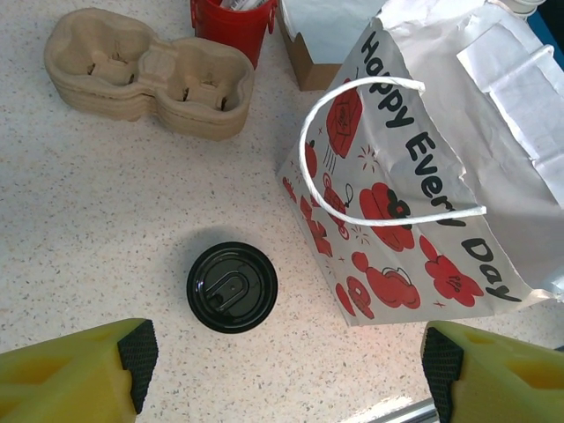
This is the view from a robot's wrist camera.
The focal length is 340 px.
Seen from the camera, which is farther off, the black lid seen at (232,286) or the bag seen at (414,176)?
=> the black lid
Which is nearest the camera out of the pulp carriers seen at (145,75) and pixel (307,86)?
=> the pulp carriers seen at (145,75)
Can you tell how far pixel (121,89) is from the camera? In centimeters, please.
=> 35.1 cm
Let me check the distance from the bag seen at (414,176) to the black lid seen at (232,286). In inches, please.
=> 8.5 in
